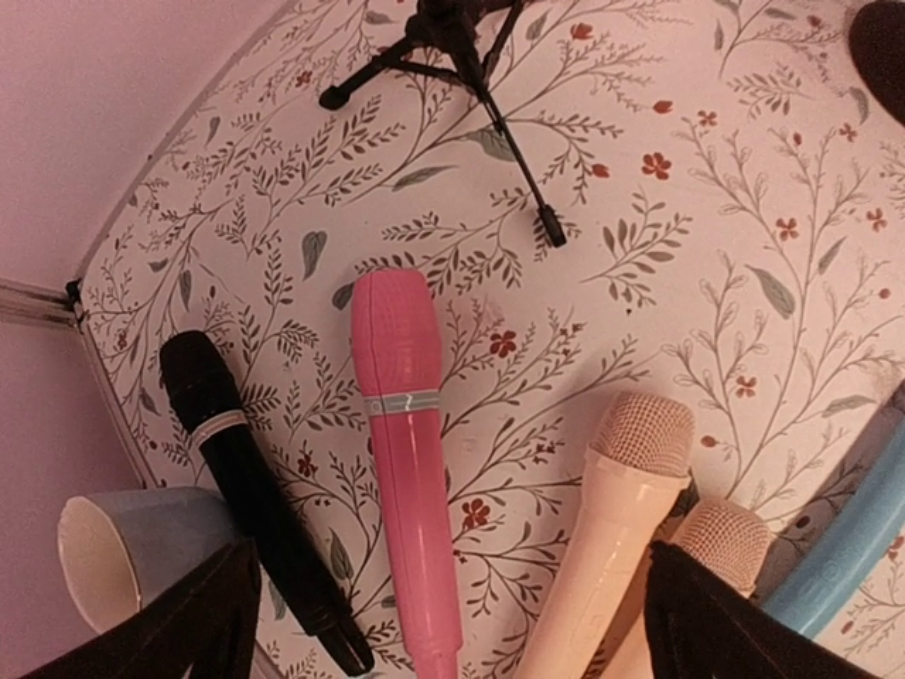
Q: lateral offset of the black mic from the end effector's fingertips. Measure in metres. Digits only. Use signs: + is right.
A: -0.146
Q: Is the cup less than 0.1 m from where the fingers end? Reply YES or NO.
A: NO.
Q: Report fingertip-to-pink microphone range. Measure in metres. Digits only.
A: 0.144
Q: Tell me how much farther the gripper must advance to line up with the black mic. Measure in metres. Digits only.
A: 0.156
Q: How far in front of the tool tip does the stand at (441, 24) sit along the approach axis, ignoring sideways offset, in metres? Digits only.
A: 0.178
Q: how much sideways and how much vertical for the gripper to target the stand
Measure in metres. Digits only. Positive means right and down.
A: (-0.004, -0.134)
